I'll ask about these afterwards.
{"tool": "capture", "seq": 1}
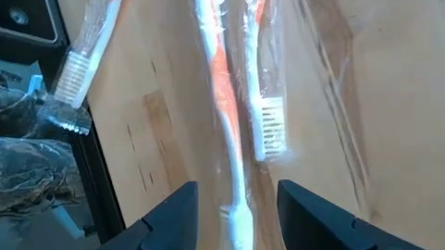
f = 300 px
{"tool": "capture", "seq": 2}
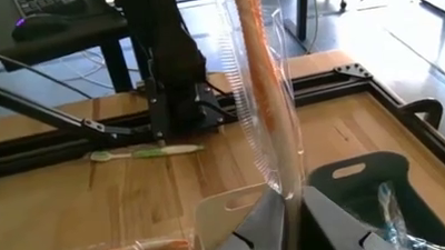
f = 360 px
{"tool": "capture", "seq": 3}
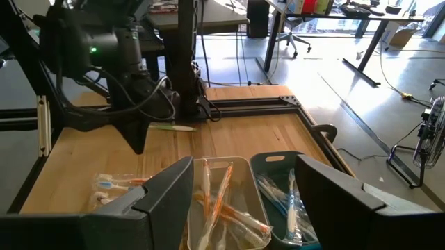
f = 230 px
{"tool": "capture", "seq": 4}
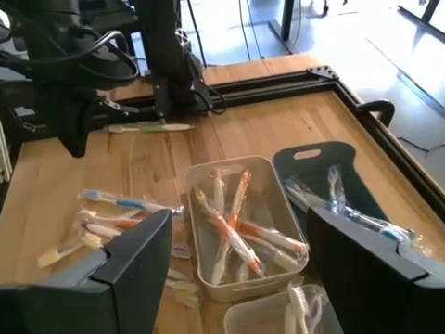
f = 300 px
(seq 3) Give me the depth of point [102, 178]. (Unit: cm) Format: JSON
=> {"result_cm": 51.2}
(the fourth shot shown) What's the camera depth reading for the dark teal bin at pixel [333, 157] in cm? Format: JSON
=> {"result_cm": 50.4}
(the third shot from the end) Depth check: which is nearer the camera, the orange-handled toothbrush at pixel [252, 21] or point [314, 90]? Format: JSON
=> {"result": "orange-handled toothbrush at pixel [252, 21]"}
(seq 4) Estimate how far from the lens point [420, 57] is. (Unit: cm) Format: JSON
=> {"result_cm": 241.7}
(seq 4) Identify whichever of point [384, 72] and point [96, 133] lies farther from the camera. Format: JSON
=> {"result": "point [384, 72]"}
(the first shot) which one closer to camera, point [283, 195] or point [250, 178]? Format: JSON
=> {"result": "point [283, 195]"}
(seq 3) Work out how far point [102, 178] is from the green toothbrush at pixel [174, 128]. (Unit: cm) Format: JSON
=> {"result_cm": 22.6}
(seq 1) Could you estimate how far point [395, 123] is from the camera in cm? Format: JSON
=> {"result_cm": 13.6}
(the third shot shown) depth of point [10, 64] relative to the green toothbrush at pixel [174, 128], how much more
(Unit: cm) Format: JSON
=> {"result_cm": 174.1}
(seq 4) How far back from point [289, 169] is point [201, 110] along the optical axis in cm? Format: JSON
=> {"result_cm": 16.4}
